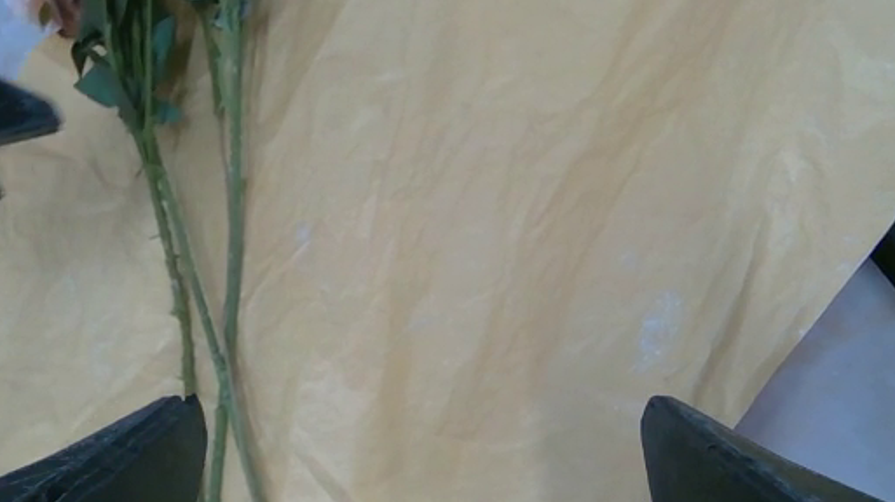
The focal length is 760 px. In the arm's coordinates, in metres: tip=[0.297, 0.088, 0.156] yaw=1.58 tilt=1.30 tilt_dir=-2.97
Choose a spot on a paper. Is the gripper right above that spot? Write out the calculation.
Paper: pixel (608, 128)
Spot straight below the gripper: (602, 491)
Gap right in the picture ≈ 0.013 m
Gap up in the picture ≈ 0.138 m
Picture right, in the arm's axes = (cos(yaw), sin(yaw)) = (cos(1.58), sin(1.58)) = (-0.009, 1.000)
Picture up, in the arm's axes = (-sin(yaw), cos(yaw)) = (-1.000, -0.009)
Move = gap right × picture right + gap up × picture up = 0.013 × (-0.009, 1.000) + 0.138 × (-1.000, -0.009) = (-0.138, 0.012) m
New position = tip + move = (0.297, 0.088) + (-0.138, 0.012) = (0.159, 0.100) m
Distance to move = √((-0.138)² + 0.012²) = 0.139 m
Lined up (within 0.02 m)? 0.139 ≥ 0.02, so no
